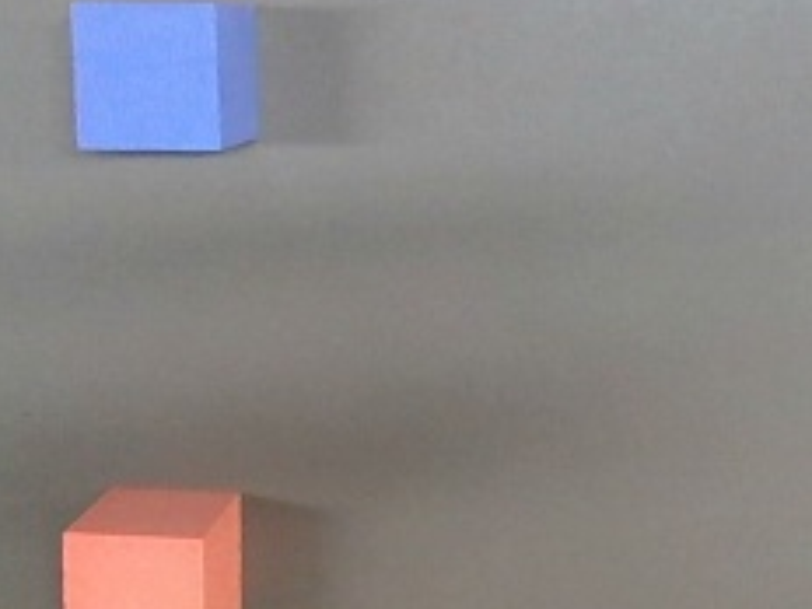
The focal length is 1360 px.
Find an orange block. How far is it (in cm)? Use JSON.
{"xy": [155, 579], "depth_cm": 58.4}
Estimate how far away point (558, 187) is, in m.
0.614
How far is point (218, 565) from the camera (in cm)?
61.1
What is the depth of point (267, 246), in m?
0.622
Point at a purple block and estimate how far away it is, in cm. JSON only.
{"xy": [162, 75], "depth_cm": 54.7}
